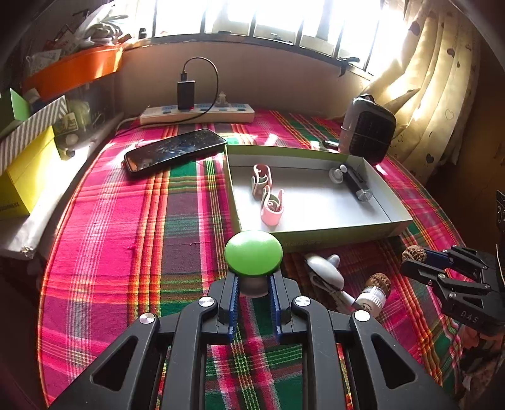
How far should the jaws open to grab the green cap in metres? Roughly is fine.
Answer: That'd be about 0.03 m.
